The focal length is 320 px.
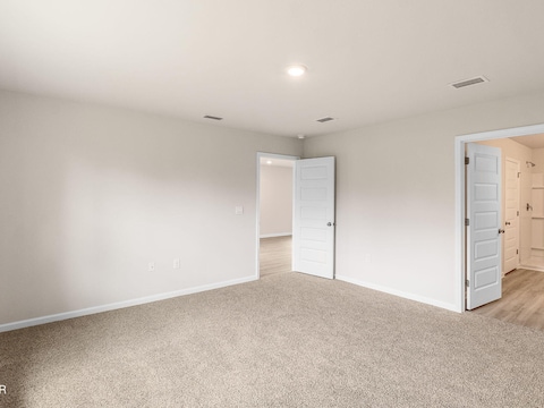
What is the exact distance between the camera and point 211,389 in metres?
2.33

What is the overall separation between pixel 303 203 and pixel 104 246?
3.12m

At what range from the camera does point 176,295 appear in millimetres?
4514

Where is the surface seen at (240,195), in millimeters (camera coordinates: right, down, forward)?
(-472, -135, 5132)

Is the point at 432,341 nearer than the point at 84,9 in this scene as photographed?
No

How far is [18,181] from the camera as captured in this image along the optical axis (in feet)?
11.6

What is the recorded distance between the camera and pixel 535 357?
2560 mm

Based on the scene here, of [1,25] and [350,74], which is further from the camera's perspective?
[350,74]

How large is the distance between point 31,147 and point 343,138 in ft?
13.3

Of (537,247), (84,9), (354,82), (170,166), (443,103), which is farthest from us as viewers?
(537,247)

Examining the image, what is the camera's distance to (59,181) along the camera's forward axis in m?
3.73

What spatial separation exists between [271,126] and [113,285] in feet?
9.80

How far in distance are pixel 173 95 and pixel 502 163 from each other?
516 cm

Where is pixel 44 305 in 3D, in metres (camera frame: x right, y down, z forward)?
(-2.42, 1.09, 3.67)

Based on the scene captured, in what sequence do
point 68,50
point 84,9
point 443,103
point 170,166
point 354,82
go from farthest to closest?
point 170,166 → point 443,103 → point 354,82 → point 68,50 → point 84,9

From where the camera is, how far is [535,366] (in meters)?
2.42

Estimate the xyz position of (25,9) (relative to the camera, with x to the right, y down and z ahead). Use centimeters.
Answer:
(-143, -114, 201)

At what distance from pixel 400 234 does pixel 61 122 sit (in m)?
4.32

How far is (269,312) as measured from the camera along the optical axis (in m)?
3.81

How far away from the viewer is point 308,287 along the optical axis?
15.8 ft

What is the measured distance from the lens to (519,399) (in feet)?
6.65

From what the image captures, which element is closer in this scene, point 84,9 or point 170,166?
point 84,9

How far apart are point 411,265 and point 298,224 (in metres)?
2.18
